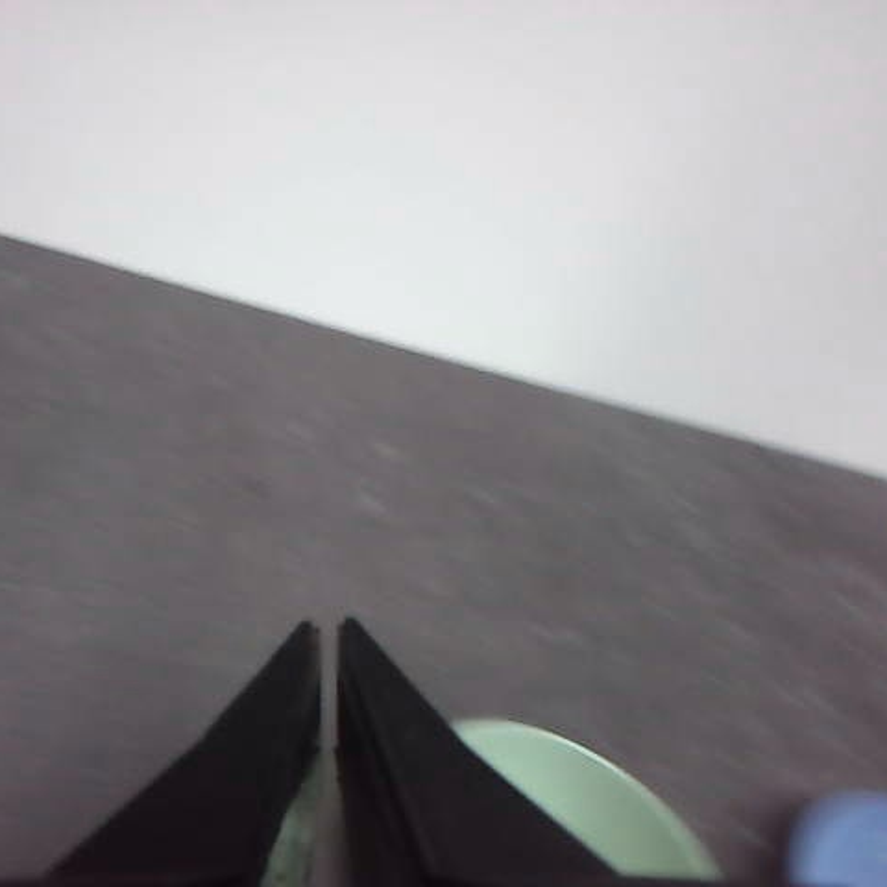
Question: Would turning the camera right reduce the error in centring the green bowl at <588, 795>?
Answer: yes

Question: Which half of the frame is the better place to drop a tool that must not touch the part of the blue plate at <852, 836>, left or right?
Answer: left

